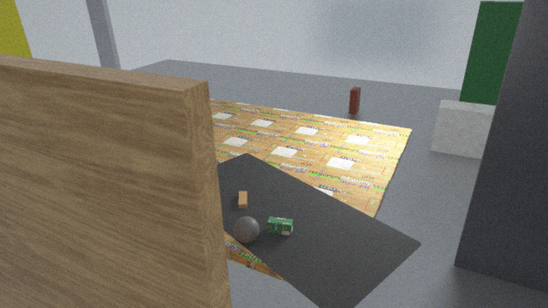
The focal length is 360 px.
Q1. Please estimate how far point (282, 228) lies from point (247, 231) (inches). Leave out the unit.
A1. 3

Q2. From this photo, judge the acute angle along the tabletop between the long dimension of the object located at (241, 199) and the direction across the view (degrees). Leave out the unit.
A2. 87

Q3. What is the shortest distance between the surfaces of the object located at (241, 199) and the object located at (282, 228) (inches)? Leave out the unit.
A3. 4

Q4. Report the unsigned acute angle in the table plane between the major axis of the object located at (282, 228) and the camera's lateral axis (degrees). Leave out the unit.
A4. 13

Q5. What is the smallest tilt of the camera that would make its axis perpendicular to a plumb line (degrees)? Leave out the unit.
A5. 27

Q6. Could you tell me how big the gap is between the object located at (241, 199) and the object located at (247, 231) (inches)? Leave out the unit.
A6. 4

